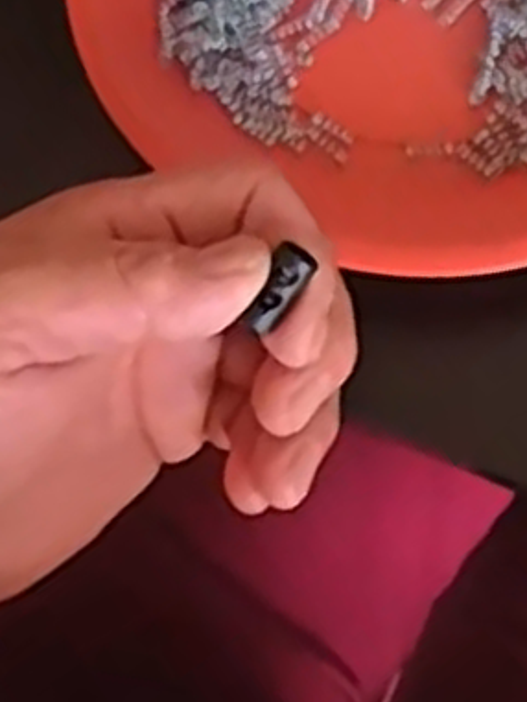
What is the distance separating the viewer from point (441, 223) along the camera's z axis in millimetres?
324

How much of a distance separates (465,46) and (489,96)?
0.062 ft

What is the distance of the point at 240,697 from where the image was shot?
1.560 feet

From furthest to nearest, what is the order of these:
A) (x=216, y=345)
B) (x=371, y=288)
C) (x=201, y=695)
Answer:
(x=201, y=695)
(x=371, y=288)
(x=216, y=345)

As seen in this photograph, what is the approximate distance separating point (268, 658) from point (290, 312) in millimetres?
252

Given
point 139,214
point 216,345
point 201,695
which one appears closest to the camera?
point 139,214

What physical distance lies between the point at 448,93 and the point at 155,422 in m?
0.127

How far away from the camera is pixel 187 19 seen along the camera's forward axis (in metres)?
0.351

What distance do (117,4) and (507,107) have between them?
0.113 m

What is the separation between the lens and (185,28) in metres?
0.351

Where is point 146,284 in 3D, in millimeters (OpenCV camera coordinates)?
(-23, -13, 251)

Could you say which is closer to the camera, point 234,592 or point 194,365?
point 194,365

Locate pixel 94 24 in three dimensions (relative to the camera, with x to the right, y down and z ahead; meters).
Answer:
(-0.047, -0.090, 0.342)

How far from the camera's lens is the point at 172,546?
479mm

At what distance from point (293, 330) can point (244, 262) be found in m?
0.018

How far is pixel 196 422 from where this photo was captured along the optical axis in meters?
0.306

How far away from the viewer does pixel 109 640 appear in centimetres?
47.6

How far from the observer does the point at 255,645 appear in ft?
1.571

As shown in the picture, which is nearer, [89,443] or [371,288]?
[89,443]

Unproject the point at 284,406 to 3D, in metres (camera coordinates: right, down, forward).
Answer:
(0.004, 0.011, 0.267)

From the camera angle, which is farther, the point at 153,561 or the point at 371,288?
the point at 153,561

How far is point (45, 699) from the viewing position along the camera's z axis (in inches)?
18.54

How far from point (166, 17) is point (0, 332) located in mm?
142
